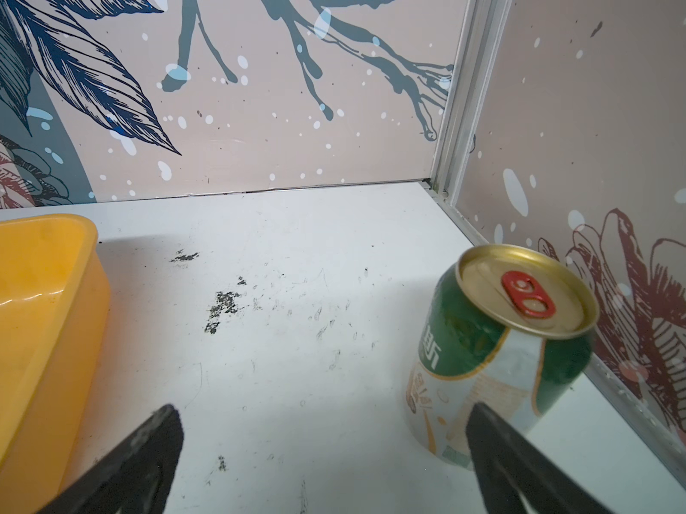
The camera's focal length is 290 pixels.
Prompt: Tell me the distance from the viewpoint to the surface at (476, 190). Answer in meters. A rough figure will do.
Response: 0.46

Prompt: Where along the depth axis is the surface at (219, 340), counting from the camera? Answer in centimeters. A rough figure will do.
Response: 23

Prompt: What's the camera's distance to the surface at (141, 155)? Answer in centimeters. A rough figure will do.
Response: 41

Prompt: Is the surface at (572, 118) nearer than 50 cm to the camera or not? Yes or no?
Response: yes

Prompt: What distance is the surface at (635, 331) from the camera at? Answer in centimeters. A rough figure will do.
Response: 26

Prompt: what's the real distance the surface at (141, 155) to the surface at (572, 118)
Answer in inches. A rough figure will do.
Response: 21

